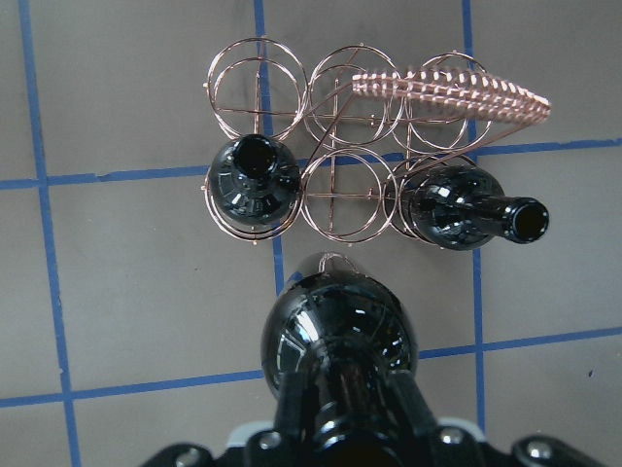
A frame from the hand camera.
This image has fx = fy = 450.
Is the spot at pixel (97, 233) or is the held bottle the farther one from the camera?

The spot at pixel (97, 233).

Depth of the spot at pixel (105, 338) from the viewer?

About 500 mm.

